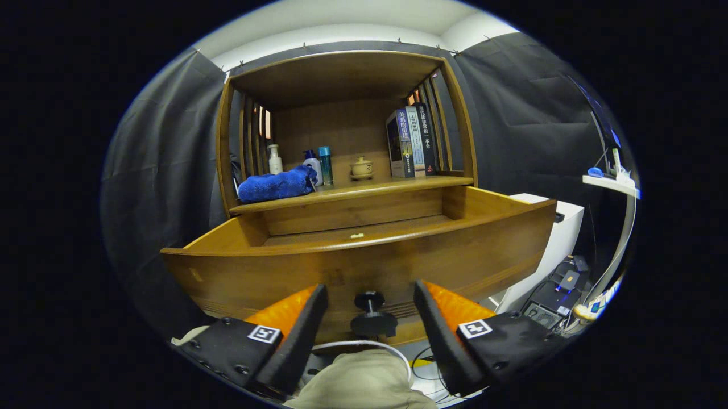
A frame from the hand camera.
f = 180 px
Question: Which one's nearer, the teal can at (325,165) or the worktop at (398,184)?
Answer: The worktop

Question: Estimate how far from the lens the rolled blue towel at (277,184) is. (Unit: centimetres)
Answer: 39.2cm

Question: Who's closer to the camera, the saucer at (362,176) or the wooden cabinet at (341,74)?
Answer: The wooden cabinet

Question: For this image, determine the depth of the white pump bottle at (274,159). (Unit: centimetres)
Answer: 62.5cm

